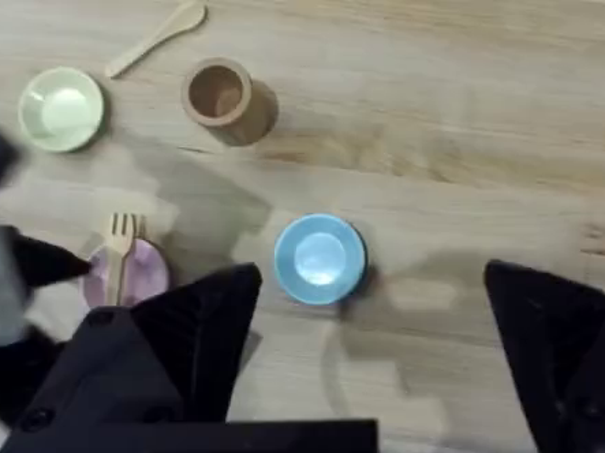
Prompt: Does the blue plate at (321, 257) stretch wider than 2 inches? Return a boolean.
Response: true

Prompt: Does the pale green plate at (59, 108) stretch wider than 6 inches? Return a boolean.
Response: false

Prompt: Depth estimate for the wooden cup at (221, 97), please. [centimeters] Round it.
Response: 43 centimeters

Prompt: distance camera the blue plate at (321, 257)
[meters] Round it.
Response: 0.43 meters

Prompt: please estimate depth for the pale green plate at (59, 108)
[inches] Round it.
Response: 18 inches

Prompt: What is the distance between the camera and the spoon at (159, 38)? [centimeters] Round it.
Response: 47 centimeters

